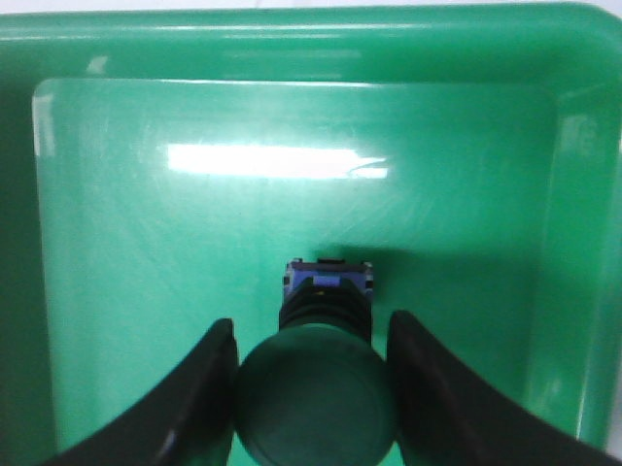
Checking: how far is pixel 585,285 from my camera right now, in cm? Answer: It's roughly 15.7 cm from the lens.
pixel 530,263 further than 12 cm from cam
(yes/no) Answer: Yes
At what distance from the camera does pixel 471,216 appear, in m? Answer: Close to 0.179 m.
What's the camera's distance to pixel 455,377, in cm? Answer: Around 8.3 cm.
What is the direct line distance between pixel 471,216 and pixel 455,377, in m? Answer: I'd say 0.107 m.
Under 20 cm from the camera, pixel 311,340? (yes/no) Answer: Yes
